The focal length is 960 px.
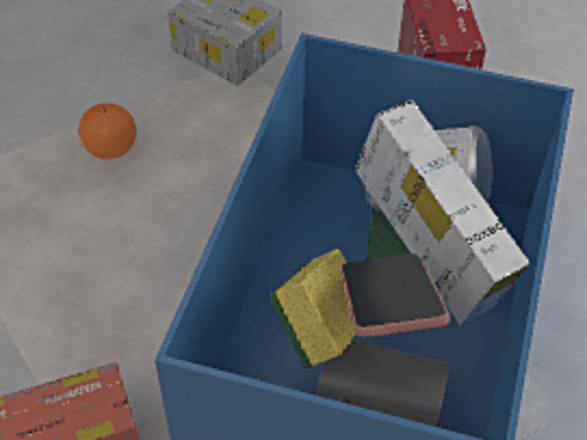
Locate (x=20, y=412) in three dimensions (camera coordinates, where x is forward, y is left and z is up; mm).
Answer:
(769, 219, -155)

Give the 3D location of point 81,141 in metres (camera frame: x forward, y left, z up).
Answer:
(1.026, 0.225, 0.083)

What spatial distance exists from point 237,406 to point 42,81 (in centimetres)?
57.3

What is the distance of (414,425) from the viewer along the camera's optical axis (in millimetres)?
658

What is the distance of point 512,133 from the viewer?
0.933 m

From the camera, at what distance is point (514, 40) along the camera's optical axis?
1.186 metres

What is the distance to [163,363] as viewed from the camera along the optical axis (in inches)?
27.14

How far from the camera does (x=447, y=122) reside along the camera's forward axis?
37.27 inches

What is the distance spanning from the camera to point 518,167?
37.96 inches

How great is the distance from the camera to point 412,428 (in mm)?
657

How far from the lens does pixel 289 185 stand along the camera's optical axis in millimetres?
1010

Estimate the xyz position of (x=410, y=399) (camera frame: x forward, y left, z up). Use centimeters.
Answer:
(77.5, -9.6, -14.7)

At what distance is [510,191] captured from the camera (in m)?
0.993
